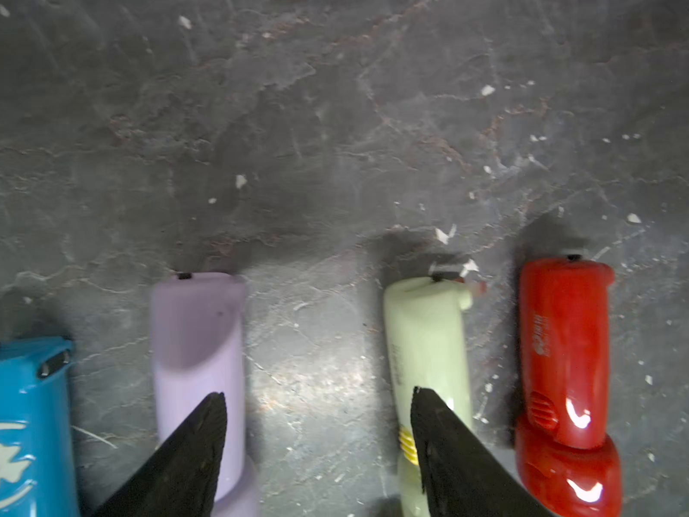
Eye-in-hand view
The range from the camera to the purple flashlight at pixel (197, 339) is 11.6 cm.
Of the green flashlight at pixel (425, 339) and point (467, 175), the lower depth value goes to the green flashlight at pixel (425, 339).
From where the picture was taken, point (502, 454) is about 19.8 cm away.
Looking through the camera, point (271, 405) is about 15.8 cm away.
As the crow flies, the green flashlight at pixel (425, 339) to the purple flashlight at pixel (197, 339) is 9.8 cm.
